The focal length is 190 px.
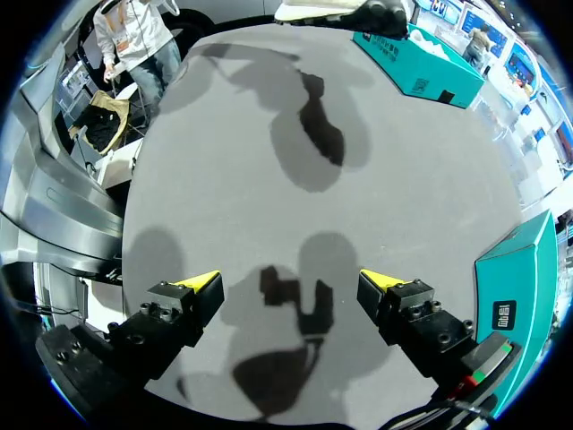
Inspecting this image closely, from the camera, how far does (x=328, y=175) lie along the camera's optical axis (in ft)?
0.877

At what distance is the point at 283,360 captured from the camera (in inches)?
7.10

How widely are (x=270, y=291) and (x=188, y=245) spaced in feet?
0.429

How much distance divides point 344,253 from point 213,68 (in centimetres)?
55.8

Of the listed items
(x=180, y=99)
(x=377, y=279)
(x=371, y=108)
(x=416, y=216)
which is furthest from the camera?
(x=180, y=99)

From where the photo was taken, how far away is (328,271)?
0.221m

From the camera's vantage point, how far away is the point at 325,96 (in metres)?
0.331

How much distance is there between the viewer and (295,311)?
20.5 cm

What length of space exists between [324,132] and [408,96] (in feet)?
0.918

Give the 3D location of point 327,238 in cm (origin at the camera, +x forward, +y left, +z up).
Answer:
(23.6, -4.6, -4.1)

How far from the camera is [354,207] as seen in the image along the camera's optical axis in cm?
24.9

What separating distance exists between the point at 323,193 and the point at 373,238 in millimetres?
92

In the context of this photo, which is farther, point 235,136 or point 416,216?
point 235,136

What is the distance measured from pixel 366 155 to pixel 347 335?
0.263 metres

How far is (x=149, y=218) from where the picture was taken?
0.251 m

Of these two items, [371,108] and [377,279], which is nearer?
[377,279]

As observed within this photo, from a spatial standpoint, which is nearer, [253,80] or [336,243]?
[336,243]

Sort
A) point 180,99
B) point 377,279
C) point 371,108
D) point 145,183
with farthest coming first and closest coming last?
point 180,99
point 371,108
point 145,183
point 377,279

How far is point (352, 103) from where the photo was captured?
0.323 metres

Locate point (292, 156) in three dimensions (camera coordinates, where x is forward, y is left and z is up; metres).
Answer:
(0.280, -0.003, 0.075)

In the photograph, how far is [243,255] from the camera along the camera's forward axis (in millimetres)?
231

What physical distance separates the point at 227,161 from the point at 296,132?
0.121 m

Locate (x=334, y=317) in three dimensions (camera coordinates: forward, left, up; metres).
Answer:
(0.200, -0.054, -0.137)
